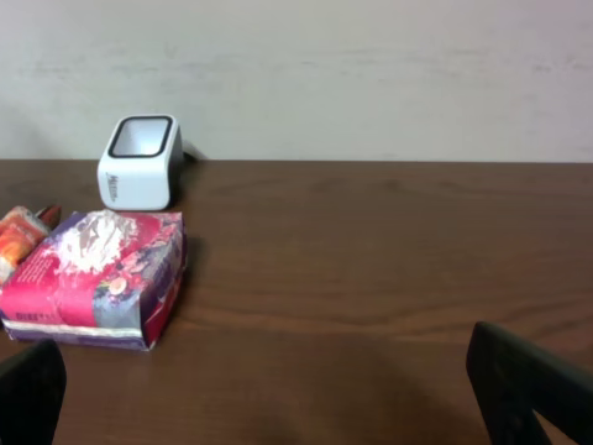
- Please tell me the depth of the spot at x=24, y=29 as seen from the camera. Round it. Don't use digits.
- fifty-two centimetres
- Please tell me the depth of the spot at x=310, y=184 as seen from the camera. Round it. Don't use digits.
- fifty-five centimetres
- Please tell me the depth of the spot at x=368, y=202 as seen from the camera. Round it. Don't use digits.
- fifty-one centimetres
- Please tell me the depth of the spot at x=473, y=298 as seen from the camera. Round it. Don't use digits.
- thirty-six centimetres
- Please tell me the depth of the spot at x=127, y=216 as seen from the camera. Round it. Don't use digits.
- thirty-five centimetres
